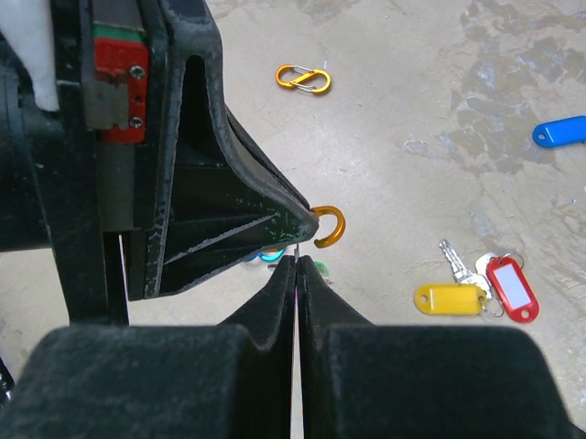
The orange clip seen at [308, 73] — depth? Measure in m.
About 0.322 metres

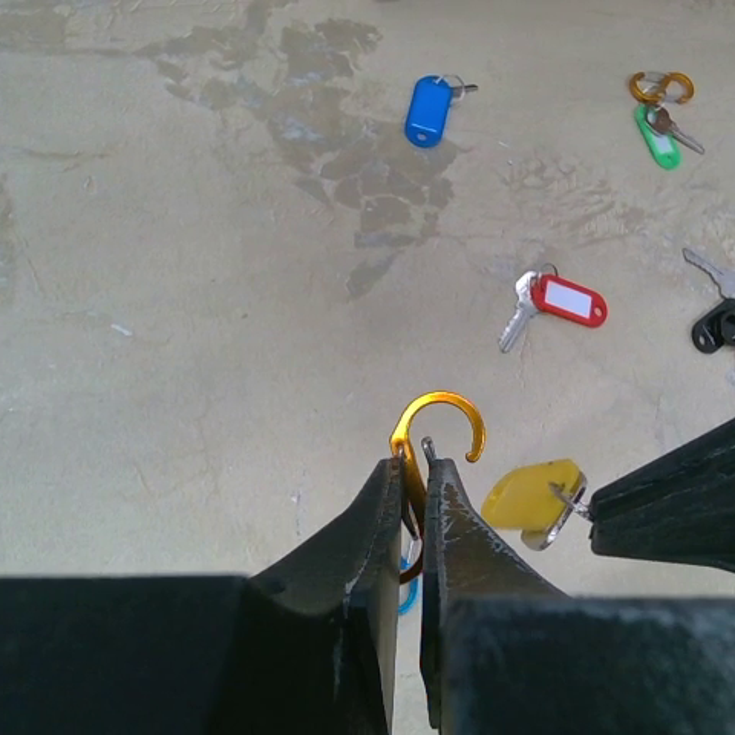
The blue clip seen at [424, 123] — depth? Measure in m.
About 0.339 metres

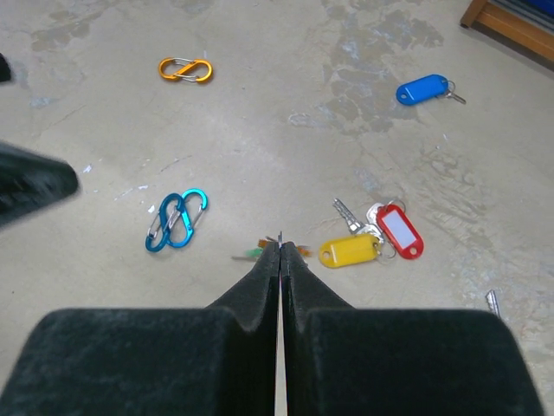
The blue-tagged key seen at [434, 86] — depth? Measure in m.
About 0.305 metres

